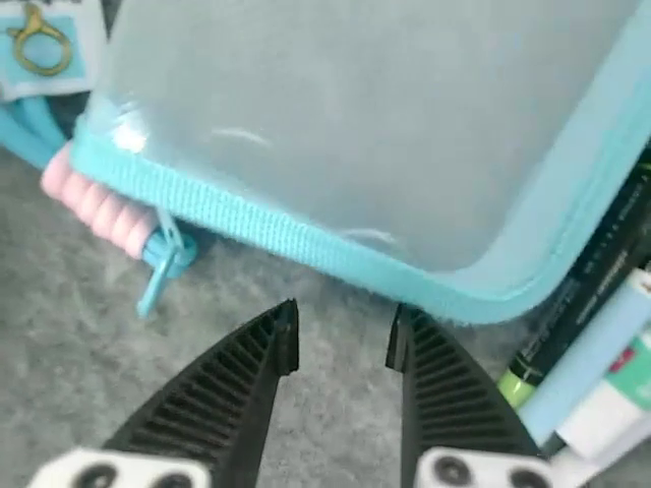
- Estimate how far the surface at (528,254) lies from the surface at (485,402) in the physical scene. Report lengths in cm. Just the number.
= 5.0
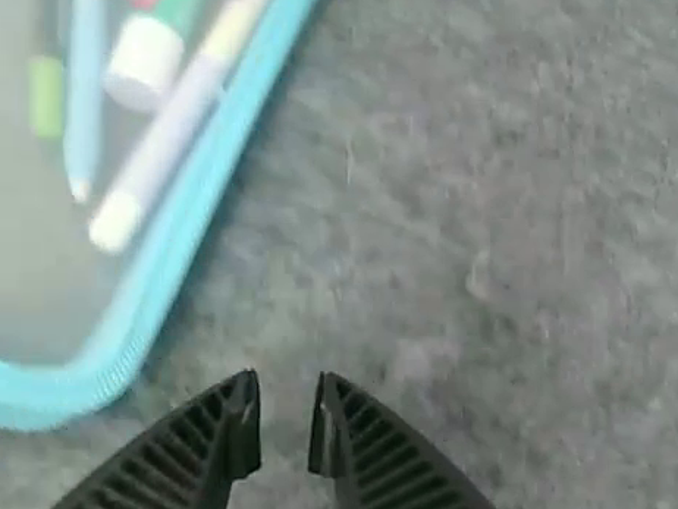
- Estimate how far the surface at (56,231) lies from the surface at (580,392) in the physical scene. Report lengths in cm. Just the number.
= 17.5
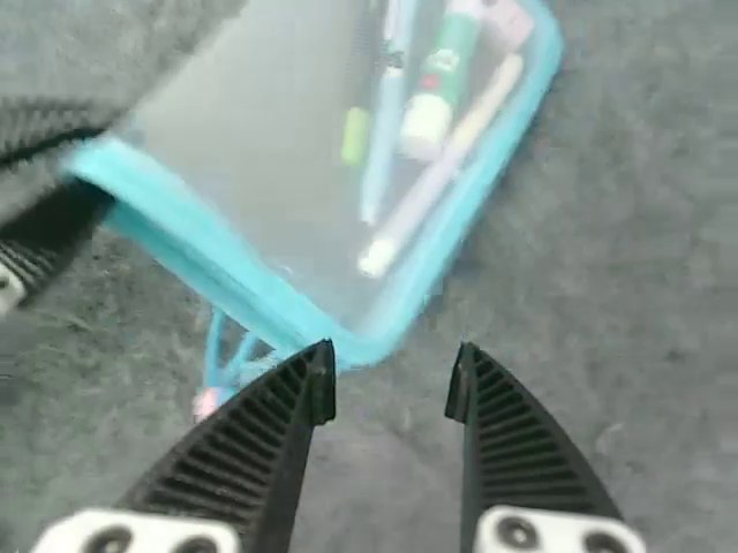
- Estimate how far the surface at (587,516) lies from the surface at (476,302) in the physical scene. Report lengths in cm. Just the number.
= 20.4
